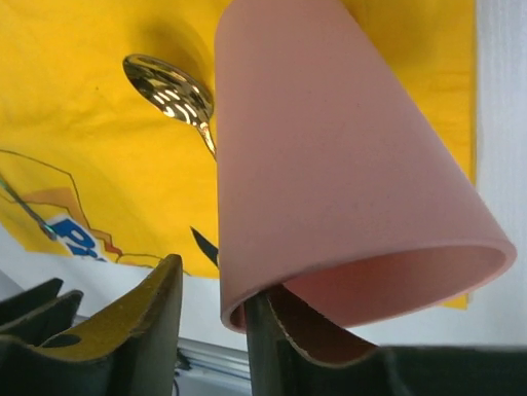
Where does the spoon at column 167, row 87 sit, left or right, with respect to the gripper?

Confirmed: left.

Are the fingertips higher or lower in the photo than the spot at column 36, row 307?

The fingertips are higher in the photo.

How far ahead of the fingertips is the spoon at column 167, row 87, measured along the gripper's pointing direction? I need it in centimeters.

That'd be 11.3cm.

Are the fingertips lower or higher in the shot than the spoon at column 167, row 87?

In the shot, the fingertips appear lower than the spoon at column 167, row 87.

